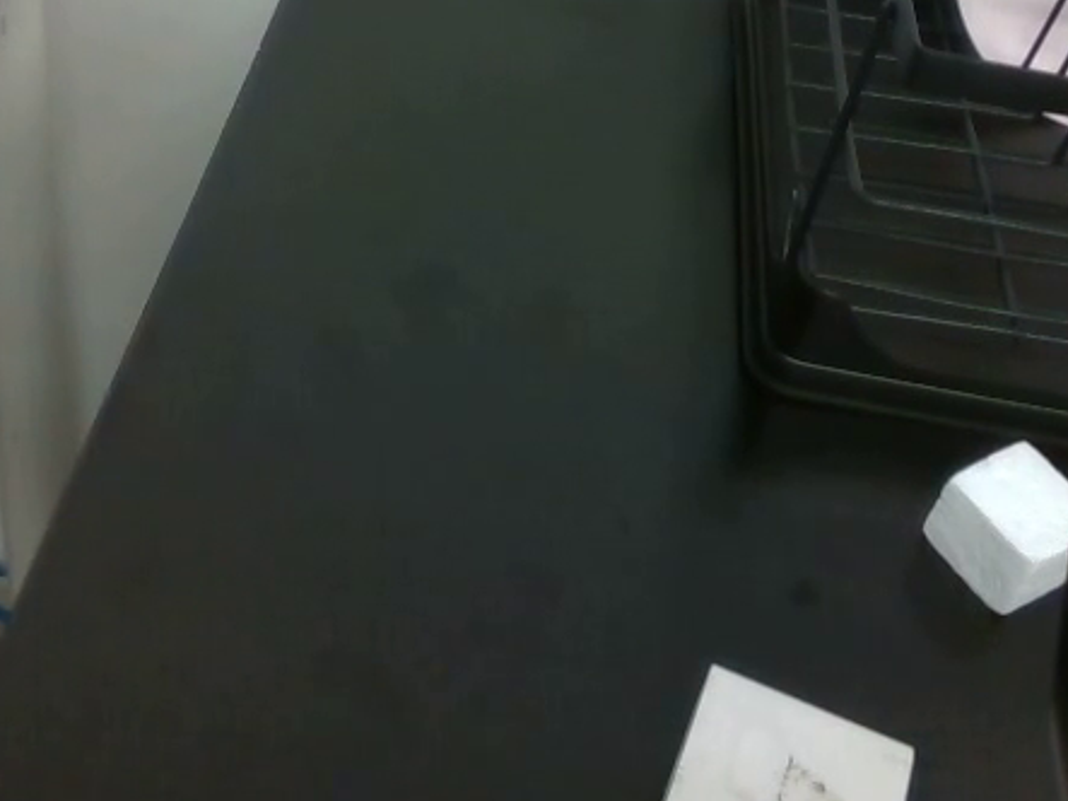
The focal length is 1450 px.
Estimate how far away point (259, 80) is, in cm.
57.0
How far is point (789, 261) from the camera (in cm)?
48.1
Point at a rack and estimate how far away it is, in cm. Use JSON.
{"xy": [1025, 247], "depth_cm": 55.8}
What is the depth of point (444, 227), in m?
0.519
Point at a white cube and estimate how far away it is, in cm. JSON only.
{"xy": [1004, 519], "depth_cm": 42.1}
